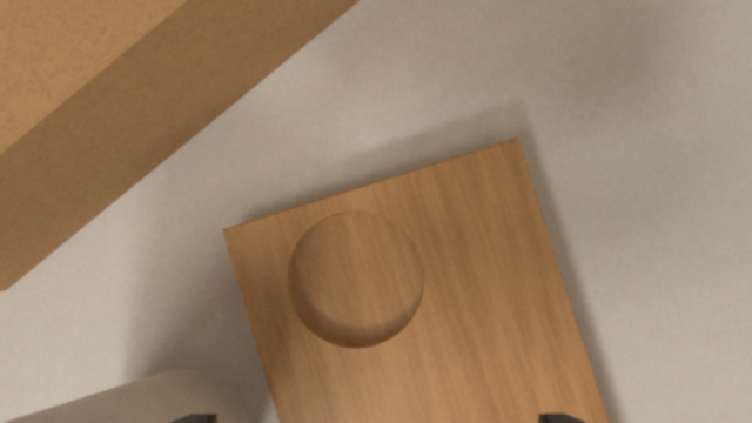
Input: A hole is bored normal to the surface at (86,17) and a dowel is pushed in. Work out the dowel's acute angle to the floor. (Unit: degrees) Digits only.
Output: 90
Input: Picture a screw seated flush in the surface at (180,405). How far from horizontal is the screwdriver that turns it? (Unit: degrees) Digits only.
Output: 6
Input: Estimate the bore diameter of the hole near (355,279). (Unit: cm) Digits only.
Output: 4
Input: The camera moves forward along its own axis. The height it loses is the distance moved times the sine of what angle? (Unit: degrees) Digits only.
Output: 87
